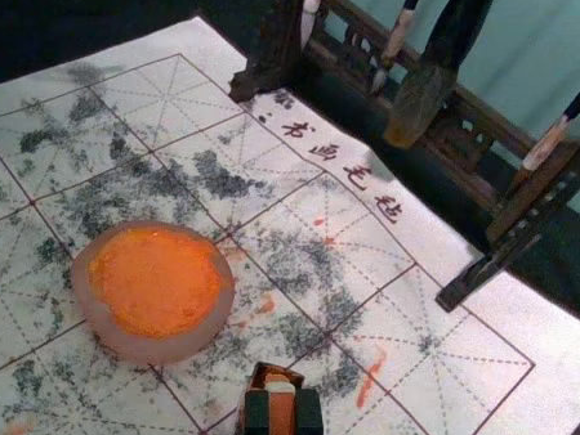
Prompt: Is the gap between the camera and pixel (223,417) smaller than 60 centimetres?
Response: Yep.

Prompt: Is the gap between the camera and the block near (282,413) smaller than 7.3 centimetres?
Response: Nope.

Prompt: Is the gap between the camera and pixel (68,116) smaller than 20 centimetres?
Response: Nope.

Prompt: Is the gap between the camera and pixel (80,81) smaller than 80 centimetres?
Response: Yep.

